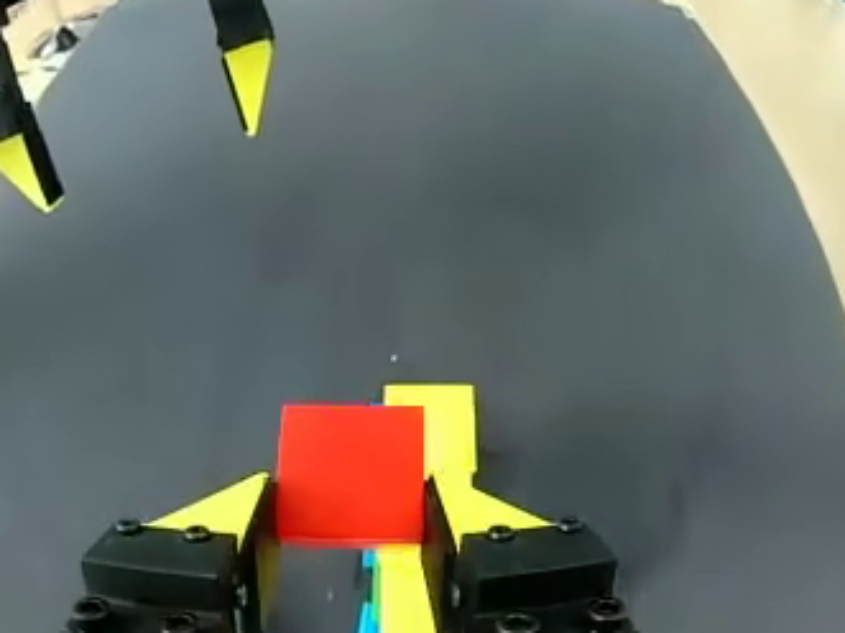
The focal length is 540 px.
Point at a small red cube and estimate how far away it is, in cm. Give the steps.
Location: (351, 470)
Edges: (276, 476), (422, 476)
Apparent size = 422 - 276 = 146 px
Physical size ≈ 2.9 cm
Depth = focal length · physical size / apparent size = 540 · 2.9 / 146 = 10.7 cm
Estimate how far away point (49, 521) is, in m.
0.235
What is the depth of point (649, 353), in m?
0.277
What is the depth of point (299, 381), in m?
0.277
